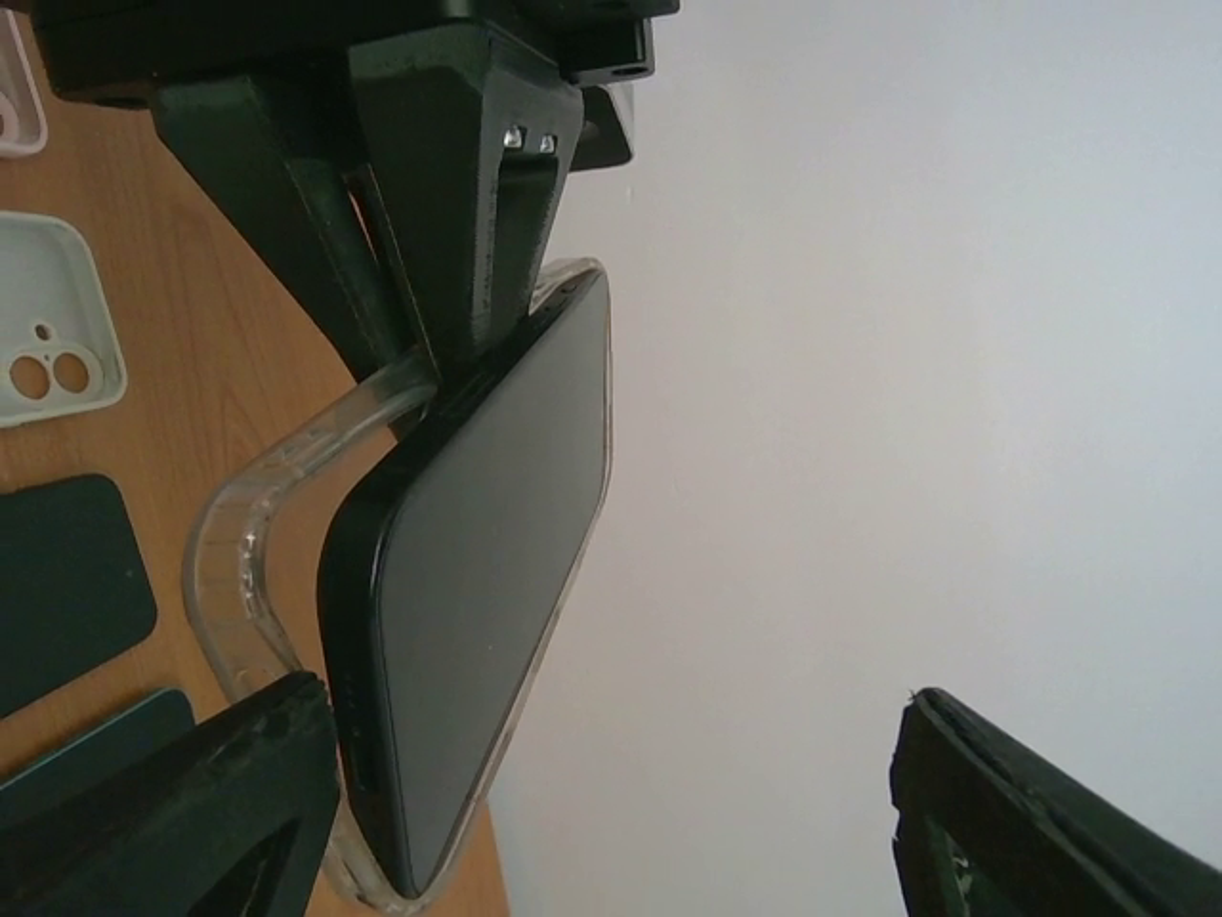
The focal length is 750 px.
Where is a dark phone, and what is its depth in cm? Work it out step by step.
Position in the image: (79, 606)
Opposite edges: (78, 478), (78, 677)
Size in the image = 677 - 478 = 199 px
Actual size ~ 7.5 cm
Distance from the camera = focal length * actual size / size in the image = 750 * 7.5 / 199 = 28.3 cm
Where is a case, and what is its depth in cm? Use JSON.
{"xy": [256, 539], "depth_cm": 9.2}
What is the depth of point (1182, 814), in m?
0.507
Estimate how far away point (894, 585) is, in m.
0.526
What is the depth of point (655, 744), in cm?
58.3
